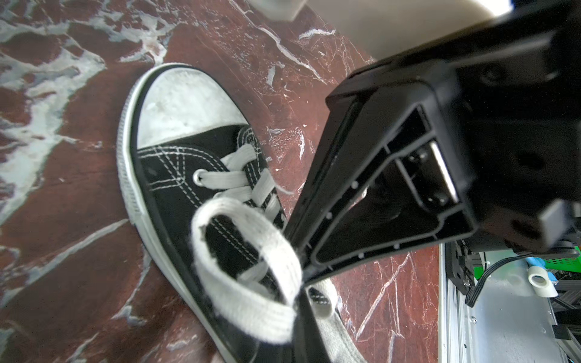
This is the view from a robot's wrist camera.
**The scuffed white toe cap near 185,106: how far in front of the fingers, along the direction the hand points, in millimetres? Reply in plain English.**
Estimated 67 mm.

**how much to nudge the hand left or right for the scuffed white toe cap near 185,106
Give it in millimetres. Reply in plain English.**
That's 63 mm to the left.

